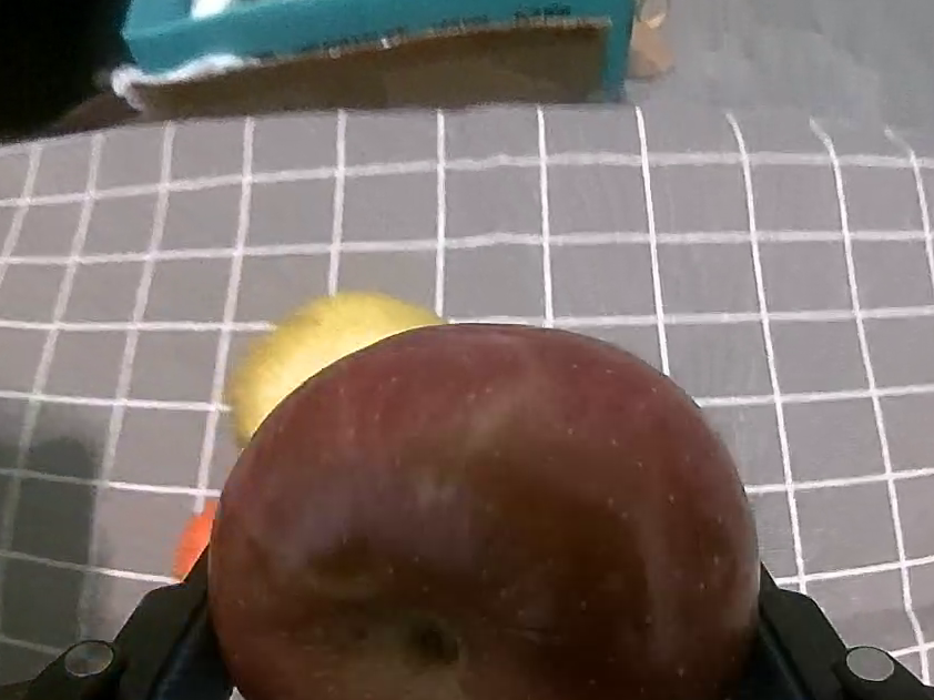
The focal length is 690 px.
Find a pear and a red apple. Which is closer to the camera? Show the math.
Pear: pixel (338, 325), depth: about 18.2 cm
Red apple: pixel (486, 565), depth: about 7.2 cm
Compare the depths: 7.2 < 18.2
Closer to the camera: red apple
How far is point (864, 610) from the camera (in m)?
0.189
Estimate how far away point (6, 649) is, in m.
0.188
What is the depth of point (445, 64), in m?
0.439
